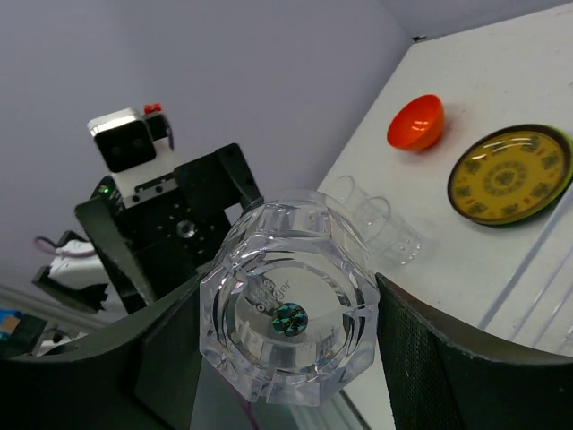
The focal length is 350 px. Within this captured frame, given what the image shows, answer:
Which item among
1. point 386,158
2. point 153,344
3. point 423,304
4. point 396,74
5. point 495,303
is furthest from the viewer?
point 396,74

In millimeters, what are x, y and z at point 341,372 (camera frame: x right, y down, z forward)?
(17, 53, 123)

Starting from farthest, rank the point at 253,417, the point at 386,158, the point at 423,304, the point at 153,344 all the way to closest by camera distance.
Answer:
the point at 386,158, the point at 253,417, the point at 423,304, the point at 153,344

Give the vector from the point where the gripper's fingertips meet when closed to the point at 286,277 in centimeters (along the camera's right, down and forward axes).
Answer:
(-0.1, 0.1, -3.1)

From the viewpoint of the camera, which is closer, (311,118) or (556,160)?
(556,160)

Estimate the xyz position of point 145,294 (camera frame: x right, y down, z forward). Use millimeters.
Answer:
(-93, 46, 221)

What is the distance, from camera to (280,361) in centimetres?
12.4

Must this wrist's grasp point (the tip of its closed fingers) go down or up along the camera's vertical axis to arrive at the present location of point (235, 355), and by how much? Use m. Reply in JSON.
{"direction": "down", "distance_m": 0.029}

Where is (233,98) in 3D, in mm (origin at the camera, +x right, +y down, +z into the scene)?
(-139, -282, 808)

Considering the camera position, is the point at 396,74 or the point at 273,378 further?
the point at 396,74

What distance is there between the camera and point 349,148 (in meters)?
0.88

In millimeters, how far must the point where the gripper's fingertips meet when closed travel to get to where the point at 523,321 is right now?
352

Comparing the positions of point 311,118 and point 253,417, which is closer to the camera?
point 253,417

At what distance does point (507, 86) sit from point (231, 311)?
628 millimetres

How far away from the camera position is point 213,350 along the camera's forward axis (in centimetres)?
11.7

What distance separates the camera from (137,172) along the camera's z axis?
0.941ft

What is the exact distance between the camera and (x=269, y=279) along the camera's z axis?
0.12 meters

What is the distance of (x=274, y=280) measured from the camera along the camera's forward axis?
0.12 metres

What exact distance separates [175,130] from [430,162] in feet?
1.77

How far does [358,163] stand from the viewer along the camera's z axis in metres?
0.80

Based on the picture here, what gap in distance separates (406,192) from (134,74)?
1.951ft

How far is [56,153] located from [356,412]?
2.415ft

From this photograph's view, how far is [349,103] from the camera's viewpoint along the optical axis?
917 mm

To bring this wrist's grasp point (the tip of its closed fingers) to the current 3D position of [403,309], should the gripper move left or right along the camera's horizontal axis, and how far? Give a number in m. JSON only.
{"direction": "right", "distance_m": 0.030}

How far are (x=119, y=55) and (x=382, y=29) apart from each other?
2.064ft

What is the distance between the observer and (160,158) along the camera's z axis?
29.4 cm

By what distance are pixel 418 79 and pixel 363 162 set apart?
22.4 cm
